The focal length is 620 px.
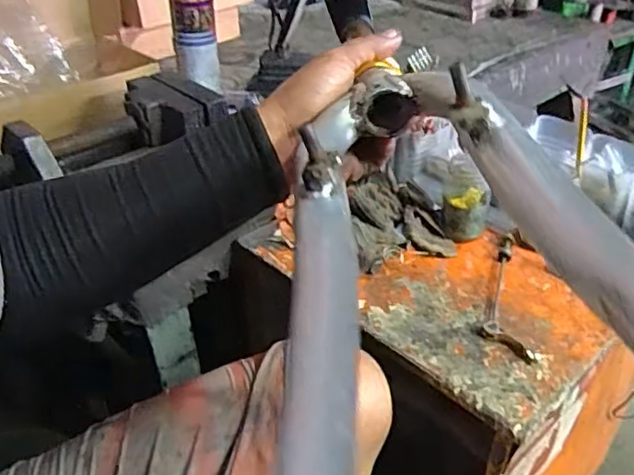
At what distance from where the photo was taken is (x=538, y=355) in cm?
63.7

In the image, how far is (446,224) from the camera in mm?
813

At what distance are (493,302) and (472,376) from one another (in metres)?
0.125

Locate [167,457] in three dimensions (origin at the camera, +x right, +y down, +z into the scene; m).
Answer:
(-0.119, 0.176, 0.500)

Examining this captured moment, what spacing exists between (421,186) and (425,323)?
286 millimetres

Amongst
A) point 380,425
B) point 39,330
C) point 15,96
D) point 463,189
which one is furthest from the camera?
point 39,330

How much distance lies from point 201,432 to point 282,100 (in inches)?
10.90

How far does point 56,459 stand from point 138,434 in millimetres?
76

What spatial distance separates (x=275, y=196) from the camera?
456mm

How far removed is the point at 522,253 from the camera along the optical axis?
2.595 feet

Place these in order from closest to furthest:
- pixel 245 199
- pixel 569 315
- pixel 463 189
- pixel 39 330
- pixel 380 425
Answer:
pixel 245 199 → pixel 380 425 → pixel 569 315 → pixel 463 189 → pixel 39 330

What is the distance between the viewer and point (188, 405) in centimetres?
53.2

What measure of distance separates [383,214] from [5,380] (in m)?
0.764

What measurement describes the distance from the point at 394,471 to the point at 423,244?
0.366m

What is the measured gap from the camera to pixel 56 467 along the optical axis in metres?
0.526

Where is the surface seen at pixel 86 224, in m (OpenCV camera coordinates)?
(-0.168, -0.010, 0.456)

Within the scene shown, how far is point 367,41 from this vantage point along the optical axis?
46.3 cm

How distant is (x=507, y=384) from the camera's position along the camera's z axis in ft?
2.024

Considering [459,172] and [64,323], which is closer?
[459,172]

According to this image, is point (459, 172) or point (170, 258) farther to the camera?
point (459, 172)

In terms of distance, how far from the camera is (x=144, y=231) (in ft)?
1.515

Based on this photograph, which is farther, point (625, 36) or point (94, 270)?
point (625, 36)

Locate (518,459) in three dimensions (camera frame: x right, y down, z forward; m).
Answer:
(0.209, 0.230, 0.636)
